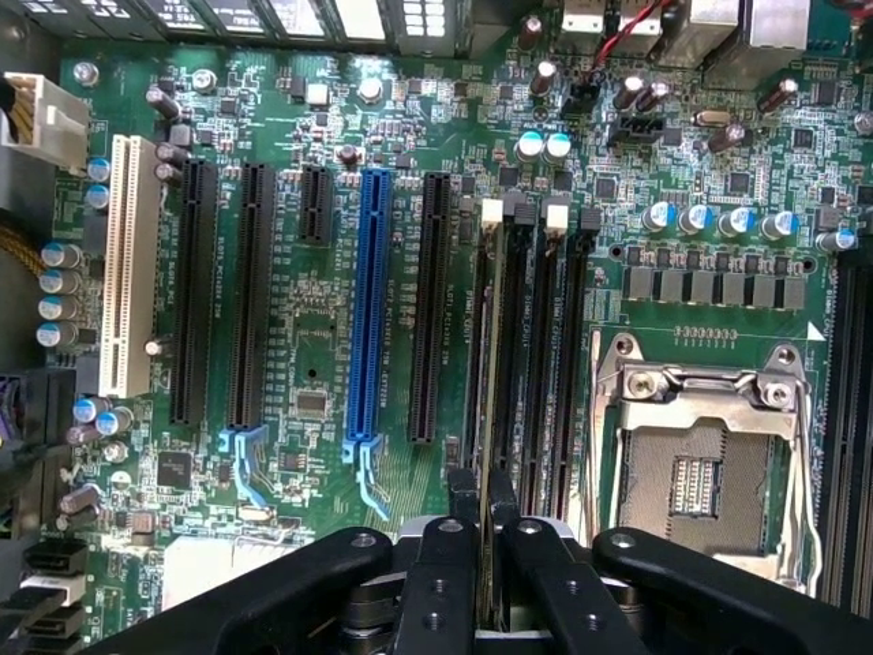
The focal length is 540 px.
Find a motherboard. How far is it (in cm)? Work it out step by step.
Location: (344, 280)
Edge pixels: (43, 344), (836, 291)
Size in pixels = √((836 − 43)² + (344 − 291)²) = 795 px
Actual size ≈ 27.1 cm
Distance = focal length × actual size / size in pixels = 540 × 27.1 / 795 = 18.4 cm
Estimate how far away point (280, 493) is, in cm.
18.9
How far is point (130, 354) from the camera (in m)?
0.175
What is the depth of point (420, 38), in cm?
17.4
